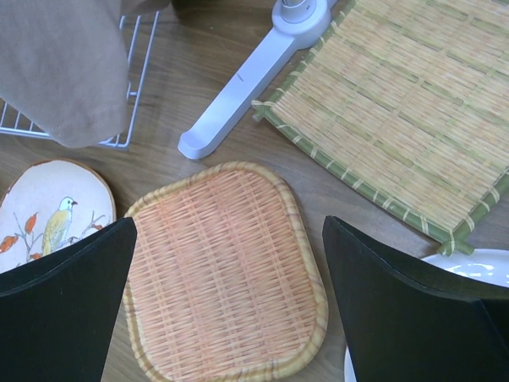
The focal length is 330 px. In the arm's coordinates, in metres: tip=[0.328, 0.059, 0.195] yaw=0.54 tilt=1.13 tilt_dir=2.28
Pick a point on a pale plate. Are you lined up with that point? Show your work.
Pale plate: pixel (487, 265)
Where the gripper would land if lowered vertically: (293, 240)
Error right in the image ≈ 0.148 m
Error up in the image ≈ -0.023 m
Image right, in the arm's axes = (cos(yaw), sin(yaw)) = (cos(0.54), sin(0.54)) = (0.858, 0.514)
Image up, in the arm's axes = (-sin(yaw), cos(yaw)) = (-0.514, 0.858)
Move = error right × image right + error up × image up = 0.148 × (0.858, 0.514) + (-0.023) × (-0.514, 0.858) = (0.139, 0.056) m
Goal = tip + move = (0.328, 0.059) + (0.139, 0.056) = (0.467, 0.115) m
Distance to move = √(0.139² + 0.056²) = 0.150 m
Lined up (within 0.02 m)? 0.150 ≥ 0.02, so no
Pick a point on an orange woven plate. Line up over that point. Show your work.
Orange woven plate: pixel (226, 299)
Where the gripper would land if lowered vertically: (293, 240)
Error right in the image ≈ -0.070 m
Error up in the image ≈ -0.054 m
Image right, in the arm's axes = (cos(yaw), sin(yaw)) = (cos(0.54), sin(0.54)) = (0.858, 0.514)
Image up, in the arm's axes = (-sin(yaw), cos(yaw)) = (-0.514, 0.858)
Move = error right × image right + error up × image up = -0.070 × (0.858, 0.514) + (-0.054) × (-0.514, 0.858) = (-0.032, -0.082) m
Goal = tip + move = (0.328, 0.059) + (-0.032, -0.082) = (0.296, -0.023) m
Distance to move = √((-0.032)² + (-0.082)²) = 0.088 m
Already lined up (within 0.02 m)? 0.088 ≥ 0.02, so no
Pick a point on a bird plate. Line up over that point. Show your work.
Bird plate: pixel (58, 202)
Where the gripper would land if lowered vertically: (293, 240)
Error right in the image ≈ -0.291 m
Error up in the image ≈ 0.054 m
Image right, in the arm's axes = (cos(yaw), sin(yaw)) = (cos(0.54), sin(0.54)) = (0.858, 0.514)
Image up, in the arm's axes = (-sin(yaw), cos(yaw)) = (-0.514, 0.858)
Move = error right × image right + error up × image up = -0.291 × (0.858, 0.514) + 0.054 × (-0.514, 0.858) = (-0.277, -0.103) m
Goal = tip + move = (0.328, 0.059) + (-0.277, -0.103) = (0.051, -0.044) m
Distance to move = √((-0.277)² + (-0.103)²) = 0.296 m
Already lined up (within 0.02 m)? 0.296 ≥ 0.02, so no
